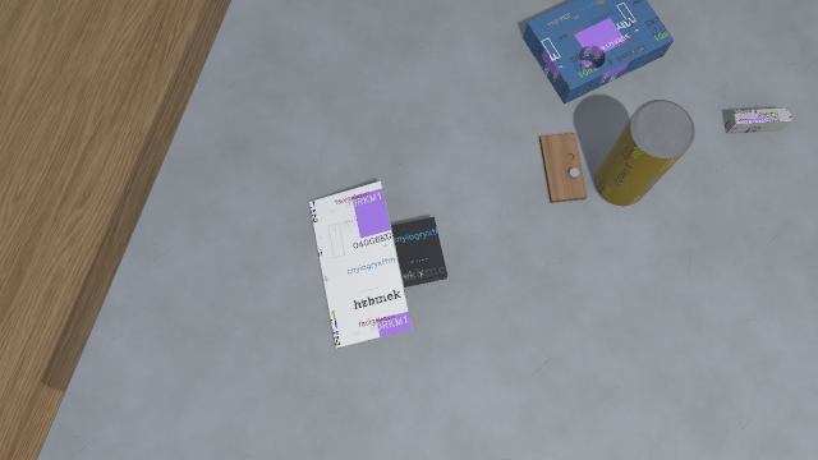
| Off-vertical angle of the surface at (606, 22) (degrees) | 90° |
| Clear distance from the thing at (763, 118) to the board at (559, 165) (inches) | 6.1 in |
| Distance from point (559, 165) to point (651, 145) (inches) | 5.5 in |
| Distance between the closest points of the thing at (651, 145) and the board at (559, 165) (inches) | 0.4 in |
